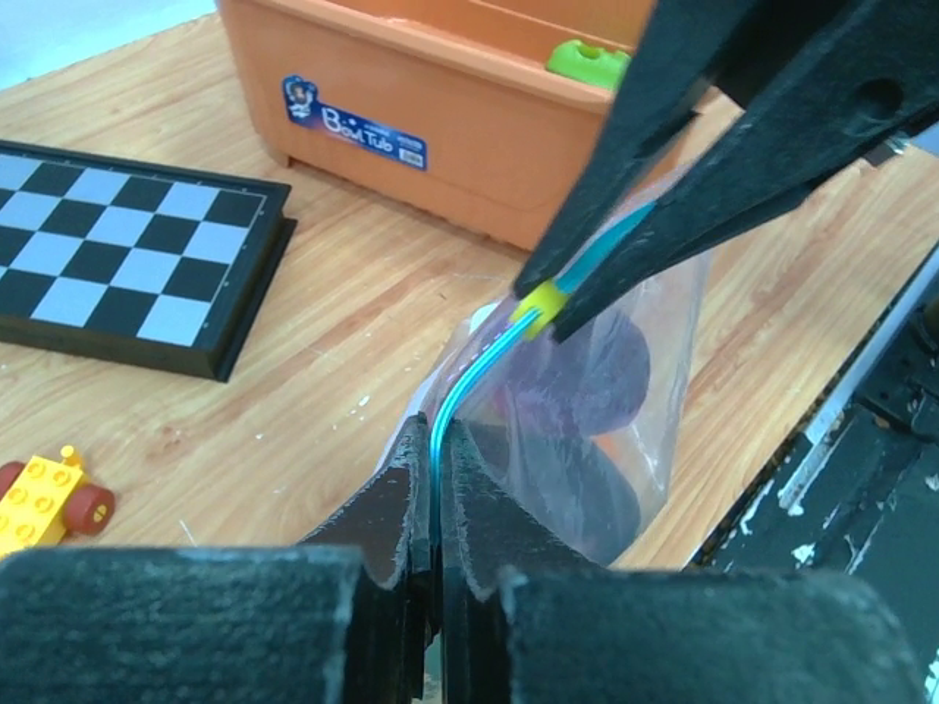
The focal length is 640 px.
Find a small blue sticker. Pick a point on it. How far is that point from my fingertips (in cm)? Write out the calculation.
Where the fingertips would meet: pixel (436, 432), depth ≈ 14.9 cm
Small blue sticker: pixel (313, 113), depth ≈ 46.1 cm
Ahead = object depth - fingertip depth = 46.1 - 14.9 = 31.2 cm
Right of the fingertips ≈ -9.3 cm
Down from the fingertips ≈ -19.6 cm
Straight-line distance = sqrt(ahead^2 + right^2 + down^2) = sqrt(31.2^2 + (-9.3)^2 + (-19.6)^2) = 38.0 cm
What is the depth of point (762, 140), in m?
0.116
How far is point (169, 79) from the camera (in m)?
0.612
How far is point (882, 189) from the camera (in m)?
0.573
